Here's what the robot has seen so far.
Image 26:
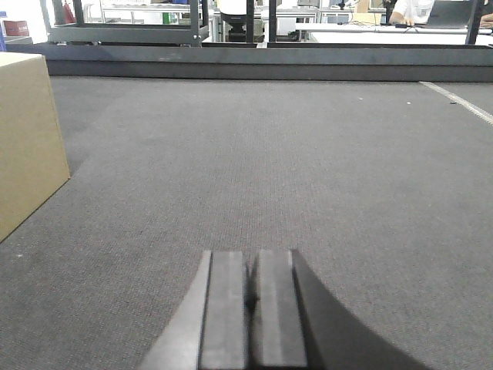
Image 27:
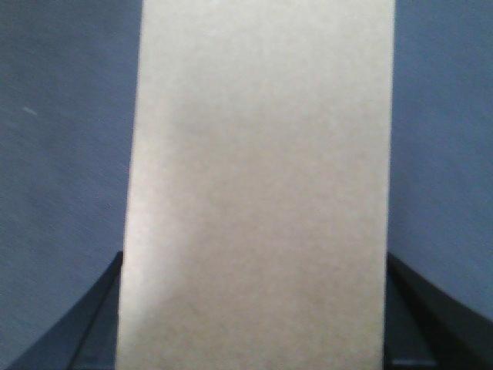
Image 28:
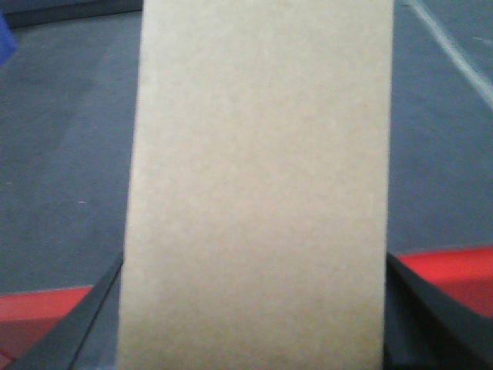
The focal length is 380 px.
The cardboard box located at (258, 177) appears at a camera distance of 81 mm.
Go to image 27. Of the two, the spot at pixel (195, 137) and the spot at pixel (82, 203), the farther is the spot at pixel (82, 203).
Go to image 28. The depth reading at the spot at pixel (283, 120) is 81 mm.
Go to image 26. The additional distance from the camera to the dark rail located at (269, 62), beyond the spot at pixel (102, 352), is 711 mm.
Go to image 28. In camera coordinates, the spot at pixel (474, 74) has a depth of 639 mm.
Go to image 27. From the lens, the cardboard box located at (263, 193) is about 81 mm away.
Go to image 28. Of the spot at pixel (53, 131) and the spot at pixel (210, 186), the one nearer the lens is the spot at pixel (210, 186).
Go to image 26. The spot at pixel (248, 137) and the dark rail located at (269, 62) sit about 420 mm from each other.
